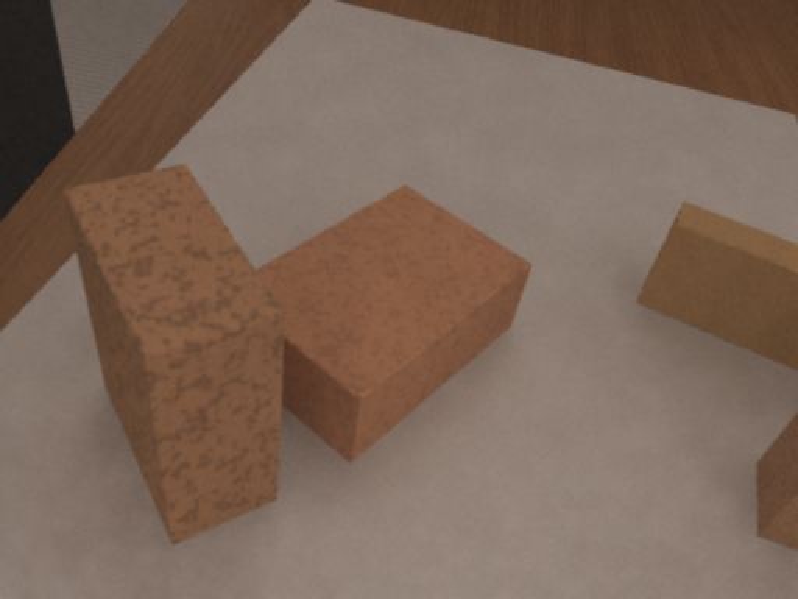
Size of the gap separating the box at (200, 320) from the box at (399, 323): 0.4 in
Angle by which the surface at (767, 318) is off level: 90 degrees
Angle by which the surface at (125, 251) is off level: 0 degrees
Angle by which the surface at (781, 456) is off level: 90 degrees
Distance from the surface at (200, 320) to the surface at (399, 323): 4.4 in
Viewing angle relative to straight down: 46 degrees
